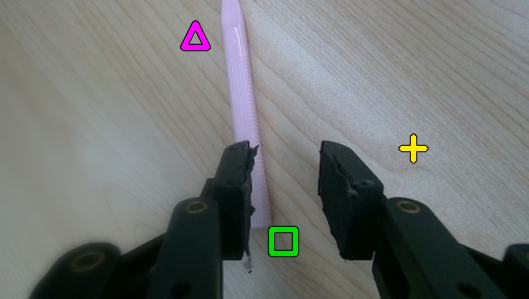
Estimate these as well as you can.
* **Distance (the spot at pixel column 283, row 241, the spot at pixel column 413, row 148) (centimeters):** 7.5
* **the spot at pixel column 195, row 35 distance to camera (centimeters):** 15.0
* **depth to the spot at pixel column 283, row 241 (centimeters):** 13.3
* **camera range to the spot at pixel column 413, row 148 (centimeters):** 12.5
